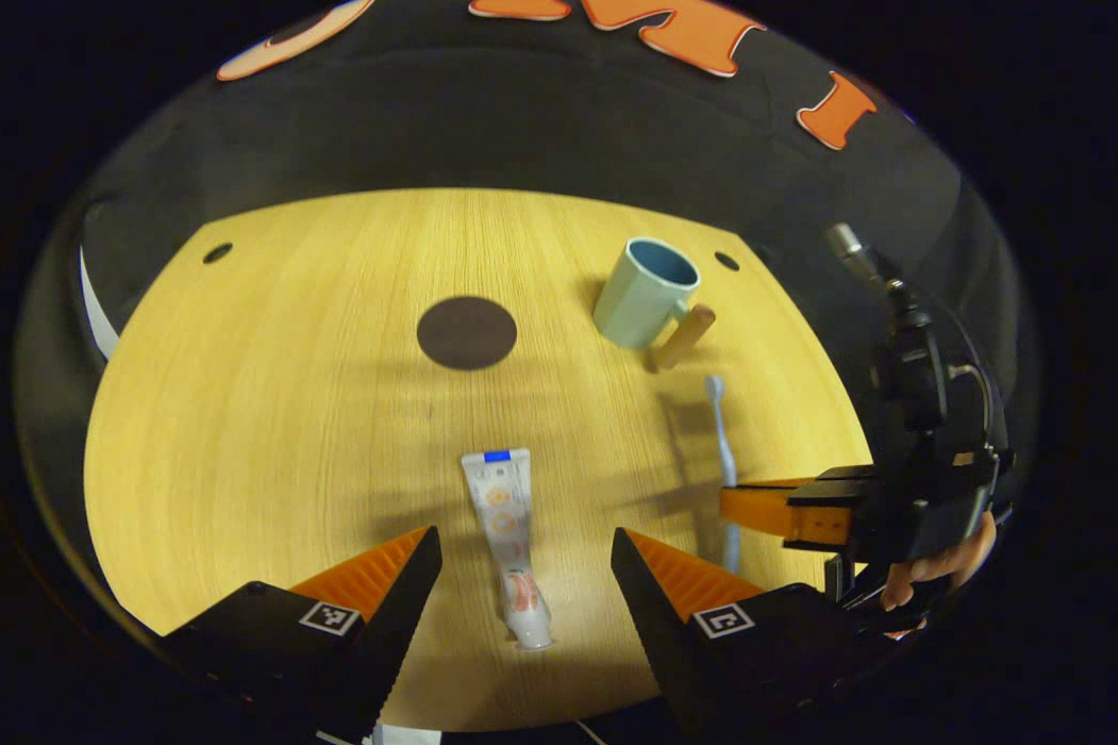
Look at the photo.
**Could you figure out which of the wooden desktop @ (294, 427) and the dark round coaster is farther away? Answer in JSON.**
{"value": "dark round coaster"}

**What's the actual width across the dark round coaster? (in cm) No need to be exact. Answer in JSON.**
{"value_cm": 10}

**Roughly how far is the wooden desktop from the white toothpaste tube @ (506, 542) in the actual scene? (in cm) No need to be exact. Answer in JSON.**
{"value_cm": 20}

**Work out how far the white toothpaste tube is from the camera's viewpoint. (in cm) No need to be exact. Answer in JSON.**
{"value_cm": 21}

